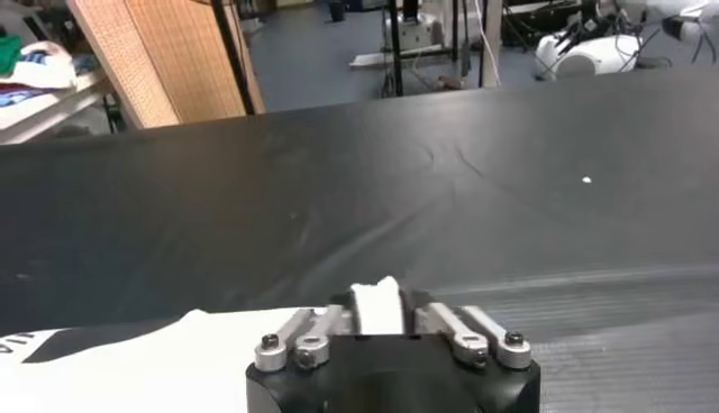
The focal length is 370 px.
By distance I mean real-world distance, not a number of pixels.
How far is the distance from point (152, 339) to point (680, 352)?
272 millimetres

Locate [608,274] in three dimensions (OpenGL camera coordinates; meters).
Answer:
(0.139, -0.035, -0.206)

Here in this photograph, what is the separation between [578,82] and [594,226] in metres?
0.23

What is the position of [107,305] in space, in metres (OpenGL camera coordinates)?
(-0.167, -0.061, -0.241)

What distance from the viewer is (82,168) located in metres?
0.40

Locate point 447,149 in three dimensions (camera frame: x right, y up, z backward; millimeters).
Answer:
(75, 55, -324)

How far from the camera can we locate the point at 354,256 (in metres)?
0.24

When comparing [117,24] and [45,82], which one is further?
[117,24]

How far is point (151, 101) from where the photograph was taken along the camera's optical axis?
3.564ft

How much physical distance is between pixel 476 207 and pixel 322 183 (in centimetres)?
12.6

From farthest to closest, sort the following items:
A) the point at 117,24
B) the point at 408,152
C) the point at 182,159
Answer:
the point at 117,24
the point at 182,159
the point at 408,152

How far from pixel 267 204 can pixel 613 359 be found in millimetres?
244

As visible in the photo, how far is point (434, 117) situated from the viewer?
0.37 metres

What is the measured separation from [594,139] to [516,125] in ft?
0.21

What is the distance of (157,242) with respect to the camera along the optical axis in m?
0.28

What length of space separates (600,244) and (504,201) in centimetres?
6.5

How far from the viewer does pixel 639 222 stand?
23.1cm

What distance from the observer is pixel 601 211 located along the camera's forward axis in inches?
9.59

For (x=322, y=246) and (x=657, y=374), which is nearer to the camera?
(x=657, y=374)

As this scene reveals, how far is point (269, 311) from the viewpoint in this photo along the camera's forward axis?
21.8cm

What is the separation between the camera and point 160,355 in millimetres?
204

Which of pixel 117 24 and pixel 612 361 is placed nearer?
pixel 612 361

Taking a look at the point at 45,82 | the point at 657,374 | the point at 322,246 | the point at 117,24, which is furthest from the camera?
the point at 117,24
